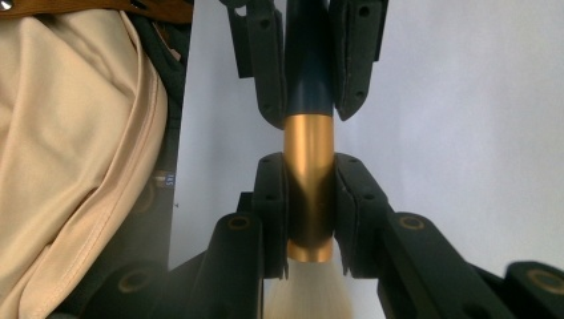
How far are pixel column 89, row 29 and pixel column 237, row 181 from each other? Answer in a sentence. The 3D distance between pixel column 89, row 29 and pixel column 237, row 181 comes to 17.9cm.
I need the depth offset of pixel column 89, row 29 relative to pixel column 237, row 181, please. Answer in a sentence. Measured from the camera, pixel column 89, row 29 sits behind pixel column 237, row 181 by 6.4cm.
Is pixel column 322, row 255 more distant from the camera than 4cm? Write 1 for yes and 0 for no. 1
What's the as-the-crow-flies distance from pixel column 322, row 255 to pixel column 342, row 172? Answer in a sentence. The straight-line distance between pixel column 322, row 255 and pixel column 342, row 172 is 2.4cm.
What is the distance between the camera and pixel column 174, row 52? Answer in a sentence. The camera sees pixel column 174, row 52 at a depth of 25.2cm.
